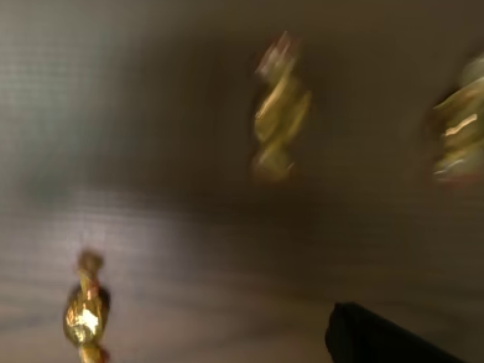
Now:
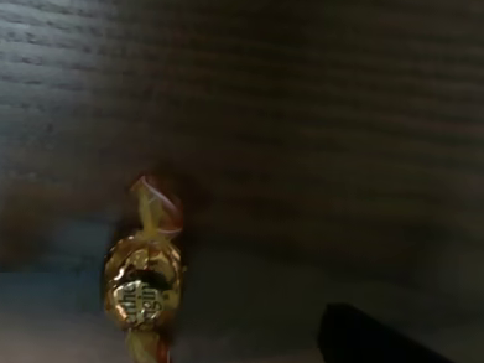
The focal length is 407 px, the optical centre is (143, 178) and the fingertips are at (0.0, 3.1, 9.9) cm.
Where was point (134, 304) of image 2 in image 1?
[79, 333]
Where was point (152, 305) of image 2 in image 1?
[89, 333]
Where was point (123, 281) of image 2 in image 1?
[73, 321]
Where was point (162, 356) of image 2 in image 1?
[101, 362]
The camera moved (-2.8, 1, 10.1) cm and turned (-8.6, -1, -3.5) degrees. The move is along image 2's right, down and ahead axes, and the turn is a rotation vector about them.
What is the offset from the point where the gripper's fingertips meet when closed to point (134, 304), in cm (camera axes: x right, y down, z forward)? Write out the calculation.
Match in image 1: (79, 333)
Lens distortion: small
Corrected for the turn = (79, 333) rotated by (8.6, 1, 3.5) degrees = (82, 262)
Disparity in x = 82 − 134 = -52 px
Pixels from centre = 82 − 143 = -61 px
Depth = (focal length × move right − pixels from centre × move ahead) ÷ disparity = (407 × (-2.8) − (-61) × 10.1) ÷ (-52) = (-1139.6 − (-616.1)) ÷ (-52) = -523.5 ÷ (-52) = 10.1 cm
Right of the camera = (x − centre x) × depth ÷ focal length = (134 − 143) × 10.1 ÷ 407 = -0.2 cm
Down from the camera = (y − centre y) × depth ÷ focal length = (304 − 178) × 10.1 ÷ 407 = 3.1 cm
From the fingertips = (right, down, depth) − fingertips = (-0.2, 3.1, 10.1) − (0.0, 3.1, 9.9) = (-0.2, 0.0, 0.2) cm
If I closed now, would that point be between the fingertips? yes
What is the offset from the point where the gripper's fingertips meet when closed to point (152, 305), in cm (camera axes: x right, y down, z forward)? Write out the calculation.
Match in image 1: (89, 333)
Lens distortion: small
Corrected for the turn = (89, 333) rotated by (8.6, 1, 3.5) degrees = (91, 263)
Disparity in x = 91 − 152 = -61 px
Pixels from centre = 91 − 143 = -52 px
Depth = (focal length × move right − pixels from centre × move ahead) ÷ disparity = (407 × (-2.8) − (-52) × 10.1) ÷ (-61) = (-1139.6 − (-525.2)) ÷ (-61) = -614.4 ÷ (-61) = 10.1 cm
Right of the camera = (x − centre x) × depth ÷ focal length = (152 − 143) × 10.1 ÷ 407 = 0.2 cm
Down from the camera = (y − centre y) × depth ÷ focal length = (305 − 178) × 10.1 ÷ 407 = 3.2 cm
From the fingertips = (right, down, depth) − fingertips = (0.2, 3.2, 10.1) − (0.0, 3.1, 9.9) = (0.2, 0.1, 0.2) cm
If I closed now, would that point be between the fingertips? yes
